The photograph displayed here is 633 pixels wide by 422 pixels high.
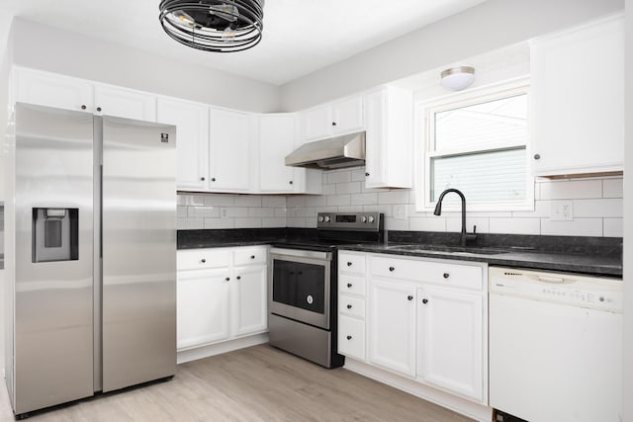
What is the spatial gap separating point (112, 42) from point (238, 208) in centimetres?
181

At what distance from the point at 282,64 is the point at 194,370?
9.01ft

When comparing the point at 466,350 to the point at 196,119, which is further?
the point at 196,119

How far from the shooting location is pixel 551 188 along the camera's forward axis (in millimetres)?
2602

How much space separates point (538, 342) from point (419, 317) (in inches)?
27.7

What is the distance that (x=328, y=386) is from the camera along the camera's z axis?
2.84 metres

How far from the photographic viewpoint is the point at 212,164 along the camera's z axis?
3721 millimetres

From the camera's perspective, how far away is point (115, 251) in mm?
2691

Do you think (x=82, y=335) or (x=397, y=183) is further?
(x=397, y=183)

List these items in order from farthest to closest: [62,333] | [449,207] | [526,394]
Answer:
[449,207], [62,333], [526,394]

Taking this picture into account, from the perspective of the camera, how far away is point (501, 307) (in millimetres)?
2189

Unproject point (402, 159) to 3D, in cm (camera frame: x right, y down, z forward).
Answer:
(68, -41, 332)

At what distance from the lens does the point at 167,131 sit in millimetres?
2924

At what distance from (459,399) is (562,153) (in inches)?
60.2

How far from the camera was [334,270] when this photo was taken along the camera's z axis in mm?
3166

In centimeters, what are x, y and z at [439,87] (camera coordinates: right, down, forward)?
(97, -97, 327)

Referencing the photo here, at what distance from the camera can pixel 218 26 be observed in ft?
7.43

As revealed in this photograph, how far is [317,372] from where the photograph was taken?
310 cm

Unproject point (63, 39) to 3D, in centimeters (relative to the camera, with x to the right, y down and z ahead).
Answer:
(-190, -129, 313)

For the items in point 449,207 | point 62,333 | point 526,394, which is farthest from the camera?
point 449,207

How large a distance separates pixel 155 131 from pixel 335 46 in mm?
1627

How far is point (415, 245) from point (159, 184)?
193 cm

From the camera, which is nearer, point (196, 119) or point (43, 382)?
point (43, 382)
